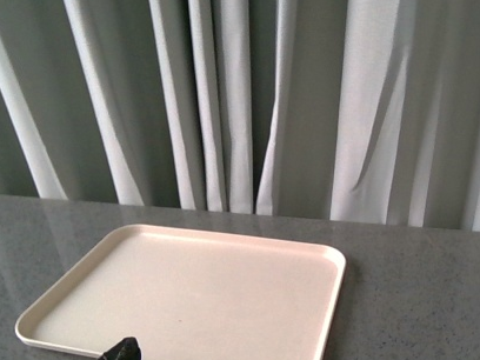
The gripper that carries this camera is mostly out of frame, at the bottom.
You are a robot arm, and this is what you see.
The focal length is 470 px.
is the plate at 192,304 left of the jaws Yes
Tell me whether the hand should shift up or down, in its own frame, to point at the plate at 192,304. Down
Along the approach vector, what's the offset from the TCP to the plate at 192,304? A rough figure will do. Approximately 33cm
